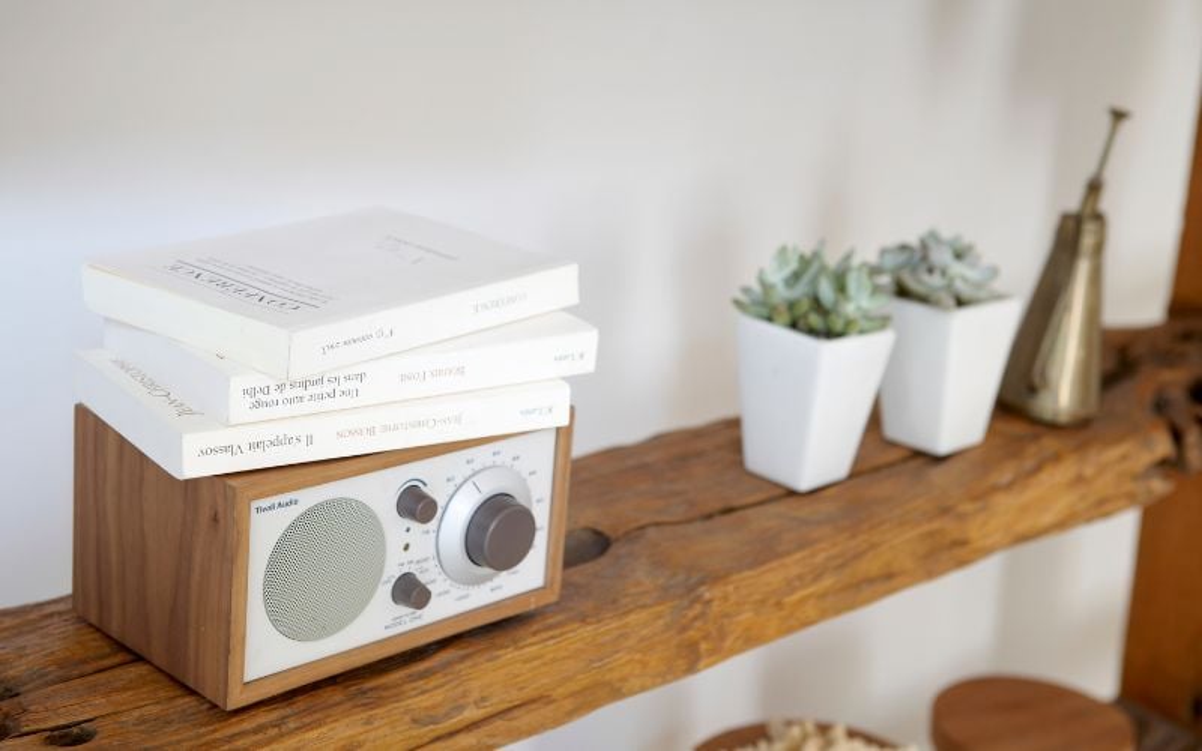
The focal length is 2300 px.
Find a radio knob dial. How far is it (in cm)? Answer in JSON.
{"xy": [501, 533], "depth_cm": 125.4}
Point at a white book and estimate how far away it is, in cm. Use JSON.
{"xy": [301, 436], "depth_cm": 117.4}
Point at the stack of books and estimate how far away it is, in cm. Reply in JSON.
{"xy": [329, 344], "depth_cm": 116.0}
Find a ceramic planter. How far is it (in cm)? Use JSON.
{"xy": [806, 400], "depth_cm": 149.3}
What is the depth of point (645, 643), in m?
1.360
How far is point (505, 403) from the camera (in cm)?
124.3
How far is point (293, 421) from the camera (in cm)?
117.2
